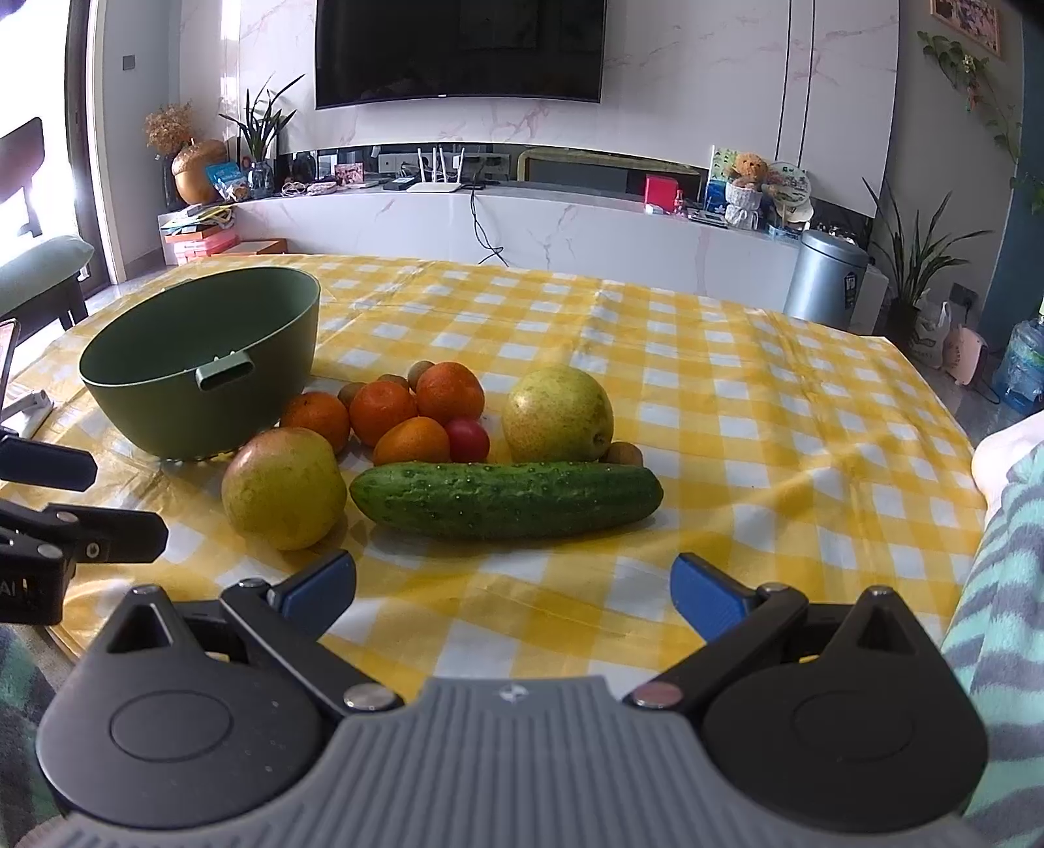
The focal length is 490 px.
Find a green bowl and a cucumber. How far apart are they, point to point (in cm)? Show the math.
Green bowl: at (197, 378), depth ~ 22.5 cm
Cucumber: at (455, 499), depth ~ 23.4 cm
Offset across the image ~ 15.6 cm
Depth offset = 23.4 - 22.5 = 0.9 cm
Straight-line distance = sqrt(offset across the image**2 + depth offset**2) = sqrt(15.6**2 + 0.9**2) = 15.6 cm
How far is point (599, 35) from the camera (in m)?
1.309
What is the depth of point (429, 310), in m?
0.495
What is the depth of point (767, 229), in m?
1.585
